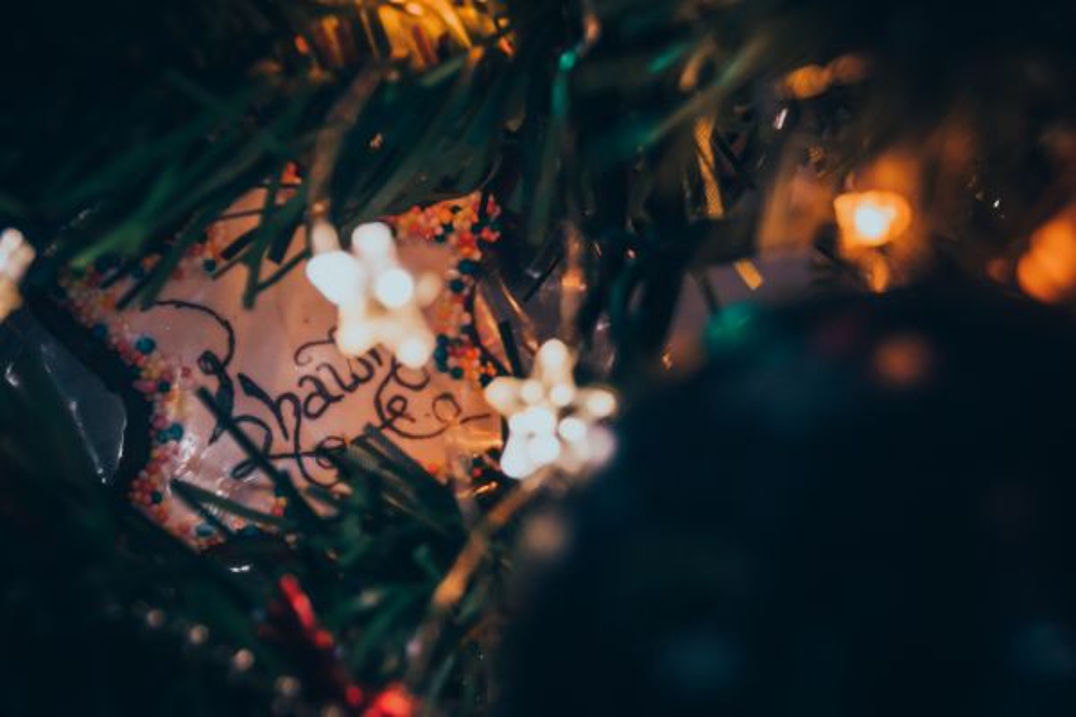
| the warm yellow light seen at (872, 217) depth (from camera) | 26.6 centimeters |
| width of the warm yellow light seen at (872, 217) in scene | 2.0 centimeters |
